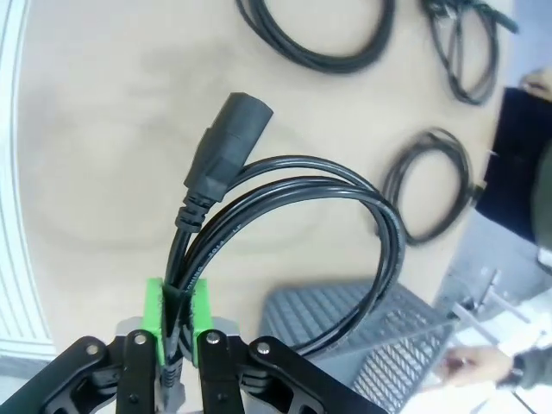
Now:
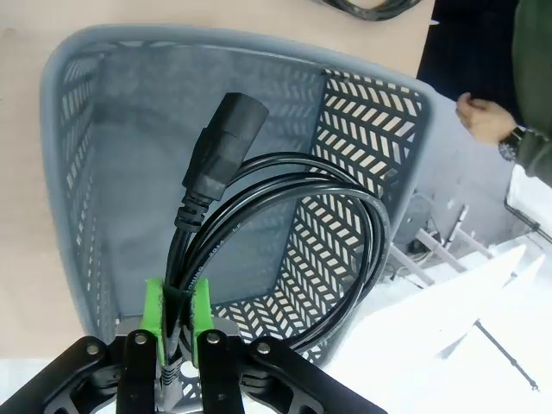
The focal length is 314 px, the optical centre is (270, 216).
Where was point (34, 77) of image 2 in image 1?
[260, 277]
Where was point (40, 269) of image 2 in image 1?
hidden
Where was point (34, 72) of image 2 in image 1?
[260, 273]
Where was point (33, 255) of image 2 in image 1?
hidden
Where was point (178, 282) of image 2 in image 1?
on the gripper
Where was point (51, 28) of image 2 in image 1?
[283, 242]
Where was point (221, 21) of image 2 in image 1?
[424, 264]
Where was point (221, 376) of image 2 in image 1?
on the gripper
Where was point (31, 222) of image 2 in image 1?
hidden
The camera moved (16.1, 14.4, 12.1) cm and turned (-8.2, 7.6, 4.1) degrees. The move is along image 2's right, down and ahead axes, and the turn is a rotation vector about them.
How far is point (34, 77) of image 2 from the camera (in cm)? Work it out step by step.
In image 1: (260, 277)
Lens distortion: too large to triangulate
Depth ~ 20.5 cm
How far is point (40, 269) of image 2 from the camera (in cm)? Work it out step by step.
In image 1: hidden, so can't triangulate
Depth ~ 29.9 cm
